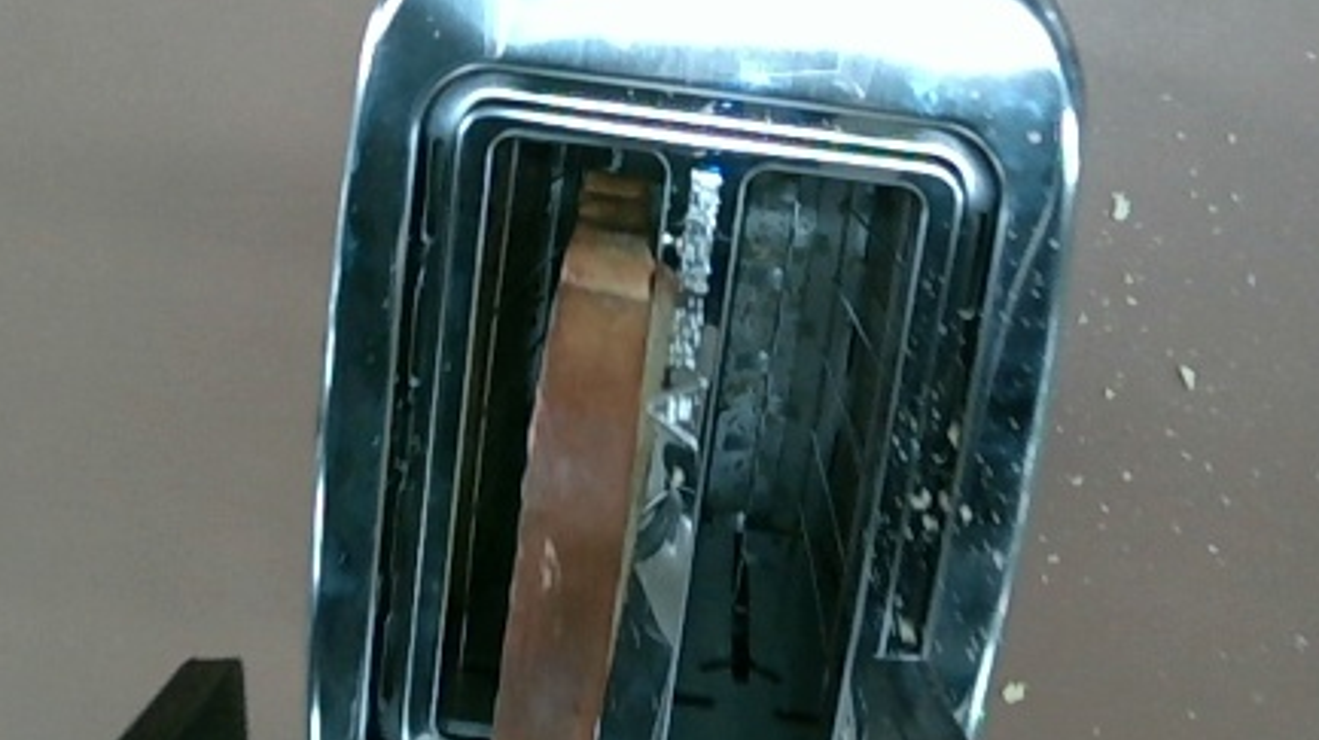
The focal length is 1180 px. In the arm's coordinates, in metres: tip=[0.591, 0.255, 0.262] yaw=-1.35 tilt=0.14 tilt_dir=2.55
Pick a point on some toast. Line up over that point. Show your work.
Toast: at (583, 491)
Spot straight below the gripper: (593, 570)
Gap right in the image ≈ -0.001 m
Gap up in the image ≈ 0.014 m
Image right, in the arm's axes = (cos(yaw), sin(yaw)) = (cos(-1.35), sin(-1.35)) = (0.219, -0.976)
Image up, in the arm's axes = (-sin(yaw), cos(yaw)) = (0.976, 0.219)
Move = gap right · image right + gap up · image up = -0.001 · (0.219, -0.976) + 0.014 · (0.976, 0.219) = (0.013, 0.004) m
Goal = tip + move = (0.591, 0.255) + (0.013, 0.004) = (0.604, 0.259) m
Distance to move = √(0.013² + 0.004²) = 0.014 m
Lined up before the move (within 0.02 m)? 0.014 < 0.02, so yes
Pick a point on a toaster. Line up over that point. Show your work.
Toaster: at (699, 421)
Spot straight below the gripper: (593, 570)
Gap right in the image ≈ 0.017 m
Gap up in the image ≈ 0.010 m
Image right, in the arm's axes = (cos(yaw), sin(yaw)) = (cos(-1.35), sin(-1.35)) = (0.219, -0.976)
Image up, in the arm's axes = (-sin(yaw), cos(yaw)) = (0.976, 0.219)
Move = gap right · image right + gap up · image up = 0.017 · (0.219, -0.976) + 0.010 · (0.976, 0.219) = (0.013, -0.014) m
Goal = tip + move = (0.591, 0.255) + (0.013, -0.014) = (0.604, 0.241) m
Distance to move = √(0.013² + (-0.014)²) = 0.019 m
Lined up before the move (within 0.02 m)? 0.019 < 0.02, so yes
